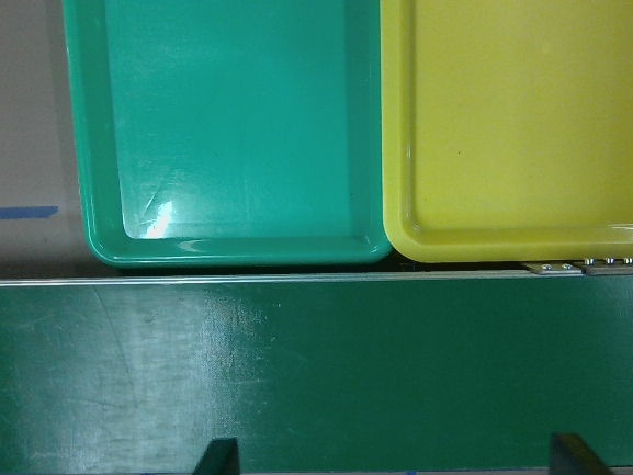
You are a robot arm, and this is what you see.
Q1. Swinging the camera left or right: which one points it more at the yellow tray at <542, 120>?
A1. right

Q2. To hold on to the part of the yellow tray at <542, 120> with a single half-width crop, which side should I cut away, right or left?
A2. left

